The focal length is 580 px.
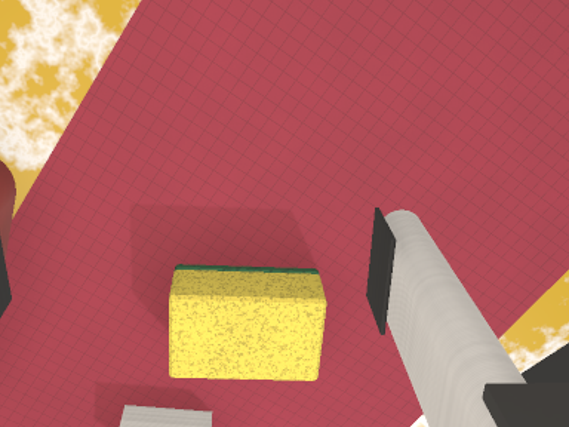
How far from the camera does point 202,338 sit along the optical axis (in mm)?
351

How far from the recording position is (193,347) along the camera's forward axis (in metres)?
0.354

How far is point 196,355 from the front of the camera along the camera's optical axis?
0.356 m

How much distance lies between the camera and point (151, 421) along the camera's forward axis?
0.406 m

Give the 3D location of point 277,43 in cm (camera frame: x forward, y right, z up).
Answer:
(32.0, -0.4, 9.4)

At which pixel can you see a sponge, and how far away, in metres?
[245,322], 0.349 metres

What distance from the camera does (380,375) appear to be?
1.387ft

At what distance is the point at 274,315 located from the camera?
34.8cm

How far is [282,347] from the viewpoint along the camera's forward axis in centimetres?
35.8

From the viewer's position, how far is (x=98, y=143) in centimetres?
33.5
